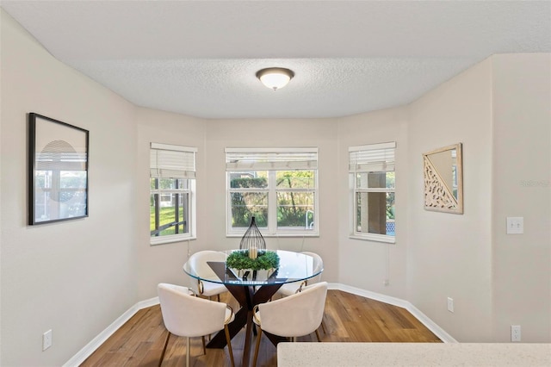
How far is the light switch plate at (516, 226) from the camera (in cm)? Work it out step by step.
Opposite edges: (515, 216), (515, 234)
Physical size ≈ 13.6 cm
Size in the image = 234 - 216 = 18 px
Focal length ≈ 290 px
Distance from the camera = focal length * physical size / size in the image = 290 * 13.6 / 18 = 219.1 cm
